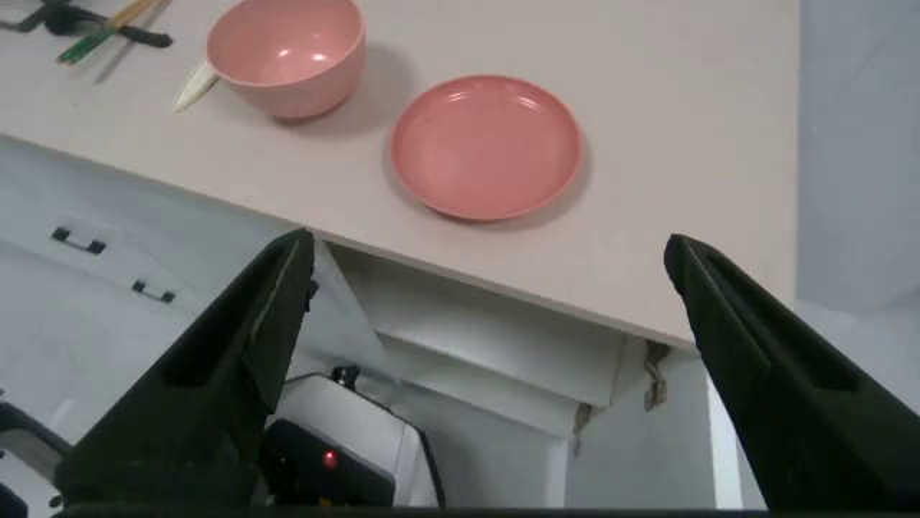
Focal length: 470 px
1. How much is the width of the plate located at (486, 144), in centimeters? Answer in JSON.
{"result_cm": 17.3}
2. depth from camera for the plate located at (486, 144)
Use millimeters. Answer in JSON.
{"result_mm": 449}
